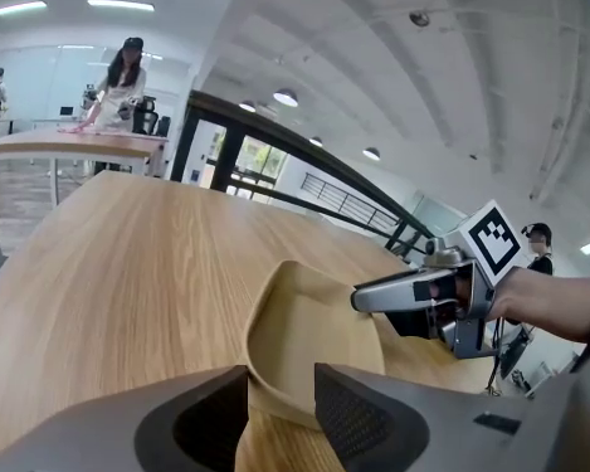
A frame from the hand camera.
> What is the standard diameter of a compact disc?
120 millimetres
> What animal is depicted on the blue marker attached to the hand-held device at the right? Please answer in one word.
None
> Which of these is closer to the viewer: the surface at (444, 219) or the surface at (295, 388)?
The surface at (295, 388)
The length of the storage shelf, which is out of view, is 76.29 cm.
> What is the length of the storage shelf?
The length of the storage shelf is 76.29 cm.
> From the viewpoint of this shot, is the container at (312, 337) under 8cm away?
No
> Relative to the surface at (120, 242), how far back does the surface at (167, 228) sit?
7.6cm
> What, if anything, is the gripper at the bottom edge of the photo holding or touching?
The edge of a beige tray
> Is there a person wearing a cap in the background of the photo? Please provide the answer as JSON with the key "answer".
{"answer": "yes"}
